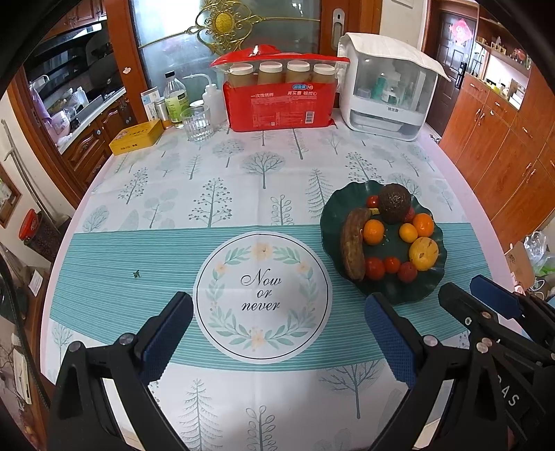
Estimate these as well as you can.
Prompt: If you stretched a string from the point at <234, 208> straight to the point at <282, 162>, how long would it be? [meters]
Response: 0.160 m

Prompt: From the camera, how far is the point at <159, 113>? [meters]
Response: 0.545 m

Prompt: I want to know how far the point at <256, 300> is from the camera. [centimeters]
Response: 29.2 cm

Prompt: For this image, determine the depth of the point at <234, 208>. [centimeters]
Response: 38.5 cm

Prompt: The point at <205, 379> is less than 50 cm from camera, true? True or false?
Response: True

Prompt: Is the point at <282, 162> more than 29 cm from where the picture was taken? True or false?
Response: True

